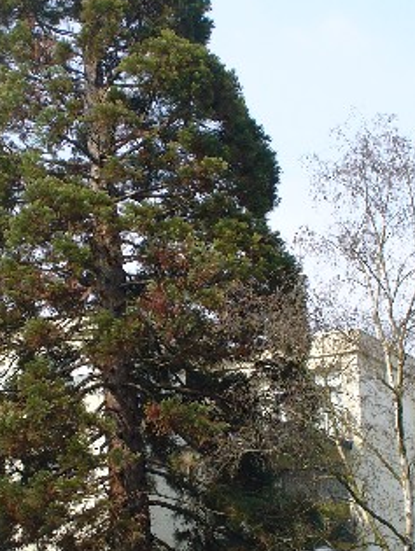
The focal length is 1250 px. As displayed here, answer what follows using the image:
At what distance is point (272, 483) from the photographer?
70.7 ft

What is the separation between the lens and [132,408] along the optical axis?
68.7 ft

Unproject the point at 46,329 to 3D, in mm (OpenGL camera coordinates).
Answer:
(-2609, -877, -20211)

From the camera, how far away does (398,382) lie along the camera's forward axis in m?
19.8

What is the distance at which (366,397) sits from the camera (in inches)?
819

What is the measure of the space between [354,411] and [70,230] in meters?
6.60

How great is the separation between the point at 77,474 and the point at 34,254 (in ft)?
13.0

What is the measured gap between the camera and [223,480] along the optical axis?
68.3 ft

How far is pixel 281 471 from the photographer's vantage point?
69.2ft

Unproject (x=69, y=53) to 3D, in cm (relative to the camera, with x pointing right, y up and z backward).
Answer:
(-250, 402, -2280)

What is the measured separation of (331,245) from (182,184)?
9.53ft

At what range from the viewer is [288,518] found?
20037 mm

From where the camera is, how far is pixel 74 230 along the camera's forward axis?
2098 centimetres

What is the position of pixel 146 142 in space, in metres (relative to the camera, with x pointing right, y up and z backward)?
(-1.06, 2.29, -21.74)

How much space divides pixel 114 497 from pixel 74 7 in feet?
30.8

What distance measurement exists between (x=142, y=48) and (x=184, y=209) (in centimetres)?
300

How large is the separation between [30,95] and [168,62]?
267 cm

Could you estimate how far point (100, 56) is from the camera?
22.8 metres
